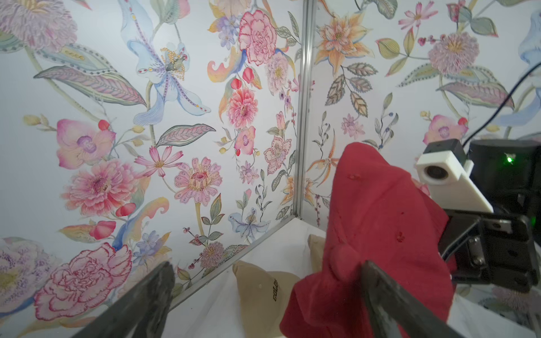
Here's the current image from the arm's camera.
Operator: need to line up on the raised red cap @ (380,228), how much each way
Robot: 7.1 centimetres to the right, 0.0 centimetres up
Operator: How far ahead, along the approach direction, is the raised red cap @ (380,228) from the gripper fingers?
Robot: 2.7 centimetres
